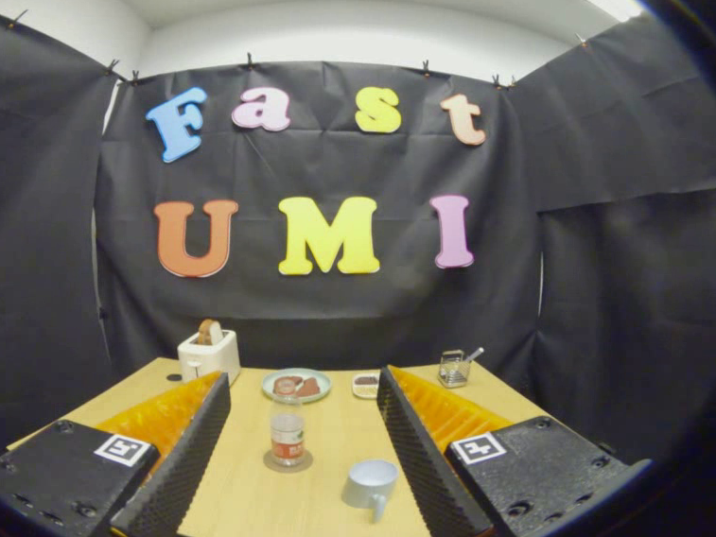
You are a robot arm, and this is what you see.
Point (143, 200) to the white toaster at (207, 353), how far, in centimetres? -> Approximately 73.1 centimetres.
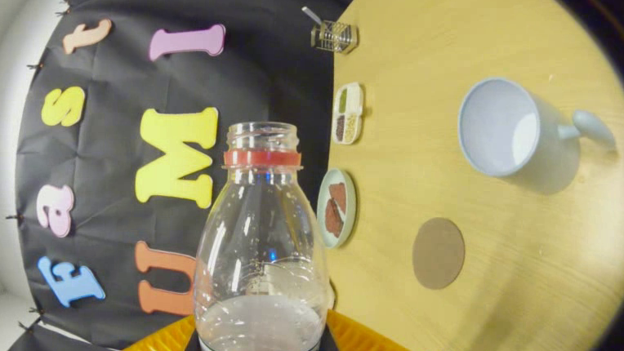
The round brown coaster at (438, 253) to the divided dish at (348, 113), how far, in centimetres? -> Approximately 45.4 centimetres.
